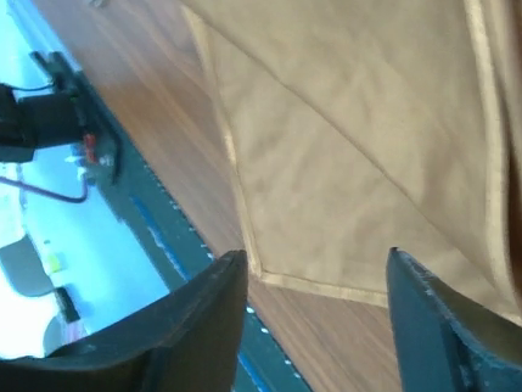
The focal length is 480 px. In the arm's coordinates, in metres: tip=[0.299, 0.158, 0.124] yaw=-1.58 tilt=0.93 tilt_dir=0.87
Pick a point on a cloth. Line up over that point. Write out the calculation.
Cloth: pixel (354, 27)
Going straight down, the gripper lands at: (485, 186)
Error right in the picture ≈ -0.086 m
Error up in the picture ≈ 0.069 m
Picture right, in the arm's axes = (cos(yaw), sin(yaw)) = (cos(-1.58), sin(-1.58)) = (-0.009, -1.000)
Picture up, in the arm's axes = (-sin(yaw), cos(yaw)) = (1.000, -0.009)
Move = error right · picture right + error up · picture up = -0.086 · (-0.009, -1.000) + 0.069 · (1.000, -0.009) = (0.070, 0.085) m
New position = tip + move = (0.299, 0.158) + (0.070, 0.085) = (0.369, 0.243) m
Distance to move = √(0.070² + 0.085²) = 0.110 m
Lined up before the move (within 0.02 m)? 0.110 ≥ 0.02, so no
